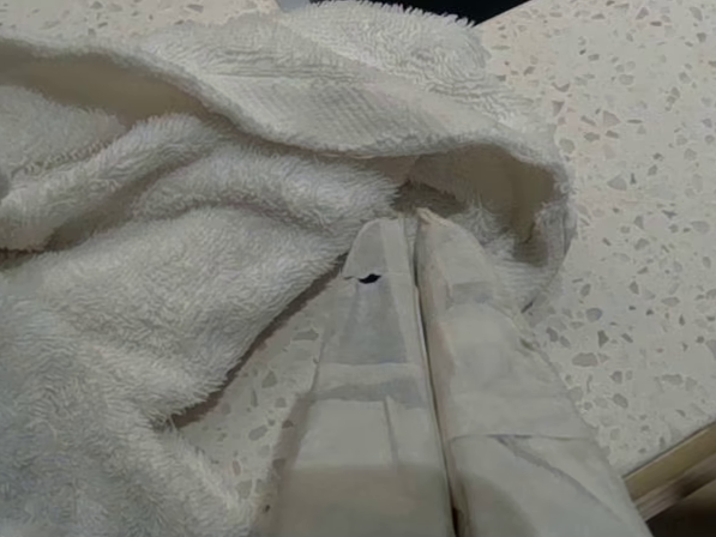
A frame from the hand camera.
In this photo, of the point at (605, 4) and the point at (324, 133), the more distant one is the point at (605, 4).
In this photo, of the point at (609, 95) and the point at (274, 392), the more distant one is the point at (609, 95).
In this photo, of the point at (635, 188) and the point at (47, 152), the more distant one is the point at (635, 188).
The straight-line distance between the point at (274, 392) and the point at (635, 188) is 111 millimeters.
